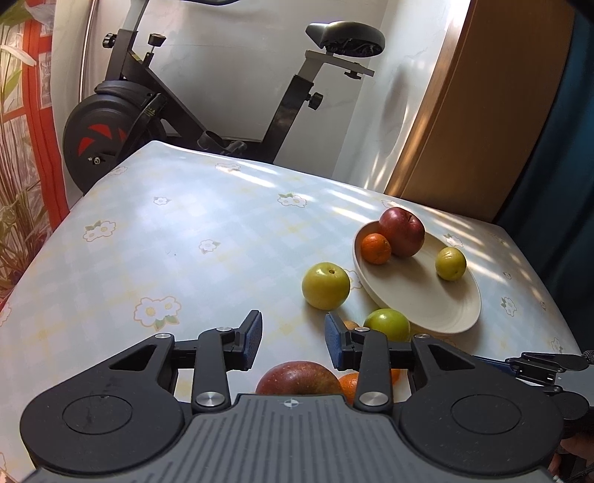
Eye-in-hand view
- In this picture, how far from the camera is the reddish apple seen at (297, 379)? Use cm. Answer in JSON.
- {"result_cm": 16.1}
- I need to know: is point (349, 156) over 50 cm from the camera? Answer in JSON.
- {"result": true}
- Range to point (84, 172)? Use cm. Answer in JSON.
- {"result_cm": 80.4}
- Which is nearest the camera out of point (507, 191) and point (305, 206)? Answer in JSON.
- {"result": "point (305, 206)"}
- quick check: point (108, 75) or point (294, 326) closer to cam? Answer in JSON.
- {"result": "point (294, 326)"}
